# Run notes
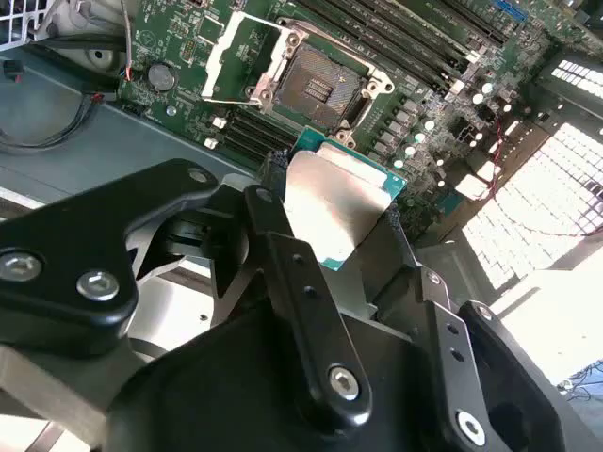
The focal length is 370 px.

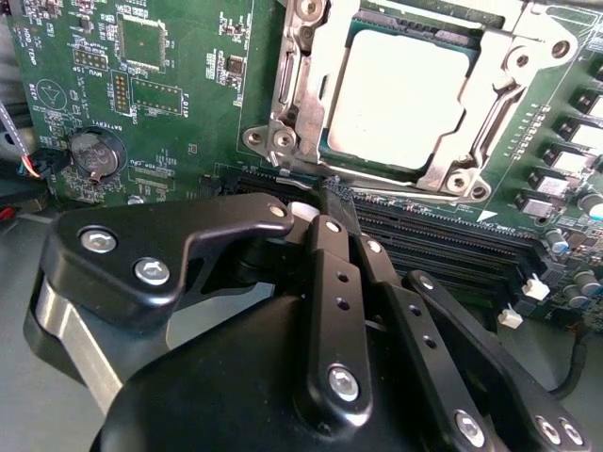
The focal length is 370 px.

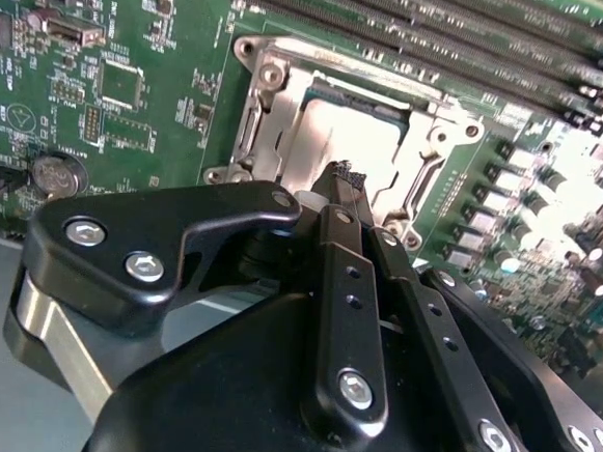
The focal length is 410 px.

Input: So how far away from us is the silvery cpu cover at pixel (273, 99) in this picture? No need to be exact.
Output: Approximately 0.16 m.
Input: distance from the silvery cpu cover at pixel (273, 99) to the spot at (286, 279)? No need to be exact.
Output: Approximately 0.08 m.
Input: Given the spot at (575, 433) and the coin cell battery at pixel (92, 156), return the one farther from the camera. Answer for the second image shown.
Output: The coin cell battery at pixel (92, 156).
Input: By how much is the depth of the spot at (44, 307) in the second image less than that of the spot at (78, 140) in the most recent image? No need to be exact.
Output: 0.10 m.
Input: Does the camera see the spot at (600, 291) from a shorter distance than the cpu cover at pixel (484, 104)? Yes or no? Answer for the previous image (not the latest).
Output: No.
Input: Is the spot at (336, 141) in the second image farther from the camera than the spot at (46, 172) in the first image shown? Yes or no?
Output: No.
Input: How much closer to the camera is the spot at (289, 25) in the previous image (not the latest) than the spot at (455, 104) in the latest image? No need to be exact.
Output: 0.04 m.
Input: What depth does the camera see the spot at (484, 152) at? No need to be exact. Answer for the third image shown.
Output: Approximately 0.17 m.
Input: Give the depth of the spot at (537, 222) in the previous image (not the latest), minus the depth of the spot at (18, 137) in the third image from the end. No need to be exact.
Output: -0.07 m.
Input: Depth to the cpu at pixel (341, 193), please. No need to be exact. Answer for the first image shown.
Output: Approximately 0.15 m.
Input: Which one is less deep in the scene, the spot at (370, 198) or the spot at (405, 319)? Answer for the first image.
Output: The spot at (405, 319).
